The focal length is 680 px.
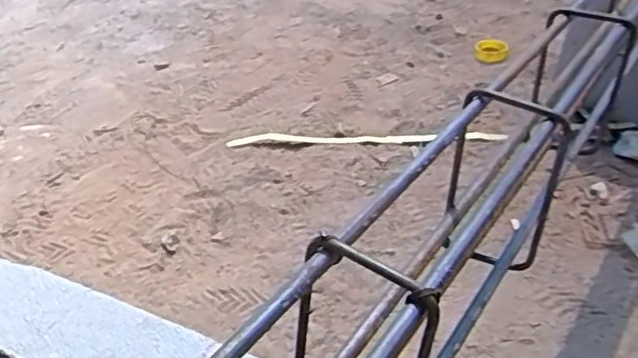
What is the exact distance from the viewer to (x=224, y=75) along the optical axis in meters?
1.206

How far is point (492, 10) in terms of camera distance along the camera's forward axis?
1425 millimetres

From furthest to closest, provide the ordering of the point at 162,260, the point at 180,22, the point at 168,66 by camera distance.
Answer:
1. the point at 180,22
2. the point at 168,66
3. the point at 162,260

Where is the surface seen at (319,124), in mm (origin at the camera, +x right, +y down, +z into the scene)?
(-1, -85, 1071)

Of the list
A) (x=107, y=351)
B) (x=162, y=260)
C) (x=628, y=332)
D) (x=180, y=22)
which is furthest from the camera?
(x=180, y=22)

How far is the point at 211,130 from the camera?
1.068m

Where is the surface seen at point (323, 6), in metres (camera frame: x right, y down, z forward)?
(0.007, -0.365, 1.469)

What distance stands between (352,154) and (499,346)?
1.259 ft

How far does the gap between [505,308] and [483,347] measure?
0.222ft

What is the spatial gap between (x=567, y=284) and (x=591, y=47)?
0.265 metres

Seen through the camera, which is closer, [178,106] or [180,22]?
[178,106]

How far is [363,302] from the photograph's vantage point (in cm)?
77.0

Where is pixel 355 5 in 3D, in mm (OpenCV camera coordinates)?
(75, -366, 1464)

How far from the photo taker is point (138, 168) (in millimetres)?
975

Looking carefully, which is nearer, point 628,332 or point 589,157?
point 628,332

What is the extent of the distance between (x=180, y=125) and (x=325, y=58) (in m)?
0.320

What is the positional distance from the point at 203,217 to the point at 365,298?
24.8 centimetres

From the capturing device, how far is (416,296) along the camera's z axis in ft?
1.000

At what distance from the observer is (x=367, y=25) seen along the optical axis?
1376mm

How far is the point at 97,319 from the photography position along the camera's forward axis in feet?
1.548

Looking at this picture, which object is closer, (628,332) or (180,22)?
(628,332)

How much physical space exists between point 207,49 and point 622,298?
2.723 feet

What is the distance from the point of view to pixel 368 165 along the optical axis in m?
0.974
